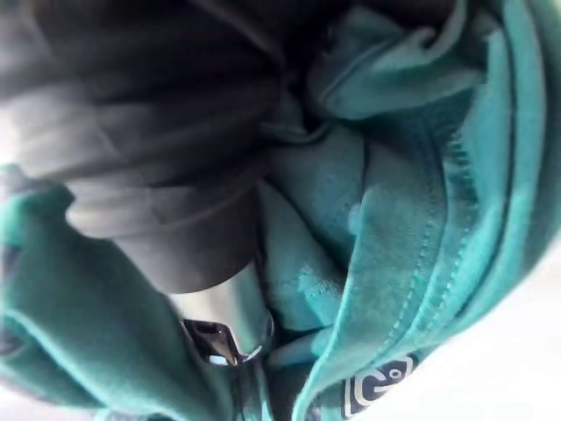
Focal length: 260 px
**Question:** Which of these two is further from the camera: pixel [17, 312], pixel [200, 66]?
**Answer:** Pixel [200, 66].

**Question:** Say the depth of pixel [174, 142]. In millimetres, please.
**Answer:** Approximately 84 millimetres.

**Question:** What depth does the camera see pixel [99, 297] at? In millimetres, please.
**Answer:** Approximately 80 millimetres.

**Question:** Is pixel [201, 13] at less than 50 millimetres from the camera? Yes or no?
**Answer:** No.

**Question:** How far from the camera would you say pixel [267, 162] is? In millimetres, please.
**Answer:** Approximately 82 millimetres.

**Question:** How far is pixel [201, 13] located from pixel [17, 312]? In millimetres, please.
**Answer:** Approximately 95 millimetres.

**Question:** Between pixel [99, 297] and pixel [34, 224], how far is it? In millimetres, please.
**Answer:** Approximately 27 millimetres.

